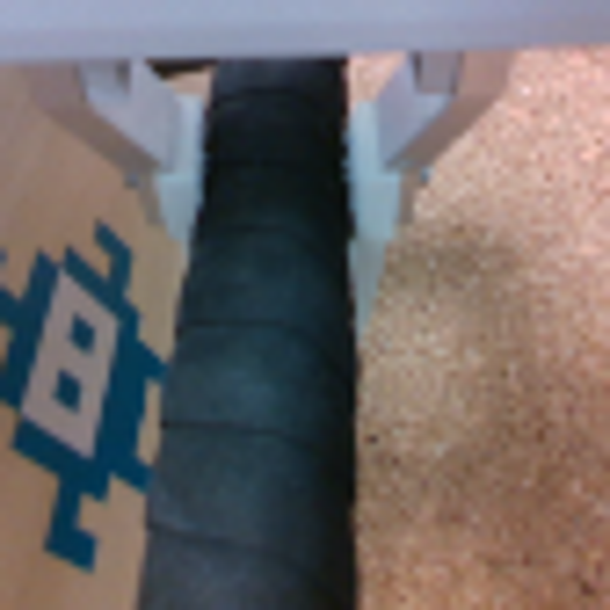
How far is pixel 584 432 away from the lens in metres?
0.238

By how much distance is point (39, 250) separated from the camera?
0.526 ft

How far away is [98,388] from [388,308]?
0.139 m

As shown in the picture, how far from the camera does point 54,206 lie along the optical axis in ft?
0.549

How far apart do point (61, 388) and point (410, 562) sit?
125 millimetres

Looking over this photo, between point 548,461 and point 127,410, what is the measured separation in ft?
0.433

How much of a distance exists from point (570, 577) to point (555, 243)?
0.118 metres

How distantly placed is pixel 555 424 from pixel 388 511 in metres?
0.060

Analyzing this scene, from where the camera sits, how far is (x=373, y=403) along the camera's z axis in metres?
0.266

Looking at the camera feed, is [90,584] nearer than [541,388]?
Yes

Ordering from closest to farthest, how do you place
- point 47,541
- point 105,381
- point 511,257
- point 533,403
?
point 47,541
point 105,381
point 533,403
point 511,257

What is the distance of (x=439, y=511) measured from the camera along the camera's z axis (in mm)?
238

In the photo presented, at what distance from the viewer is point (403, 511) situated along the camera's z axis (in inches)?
9.53

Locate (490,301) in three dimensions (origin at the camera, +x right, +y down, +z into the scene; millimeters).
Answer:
(64, -2, 275)

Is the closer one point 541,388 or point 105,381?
point 105,381

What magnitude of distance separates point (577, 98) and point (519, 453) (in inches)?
6.14

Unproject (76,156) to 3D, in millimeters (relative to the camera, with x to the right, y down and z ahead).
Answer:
(-54, -35, 177)

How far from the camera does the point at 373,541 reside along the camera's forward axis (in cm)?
24.0

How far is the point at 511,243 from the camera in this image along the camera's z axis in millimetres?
286

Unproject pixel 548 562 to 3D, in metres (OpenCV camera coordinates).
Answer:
(0.067, 0.074, 0.221)

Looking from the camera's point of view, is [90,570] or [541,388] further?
[541,388]

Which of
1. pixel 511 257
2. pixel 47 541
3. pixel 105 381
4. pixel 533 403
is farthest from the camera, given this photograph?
pixel 511 257

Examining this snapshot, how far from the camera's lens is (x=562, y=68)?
12.70 inches
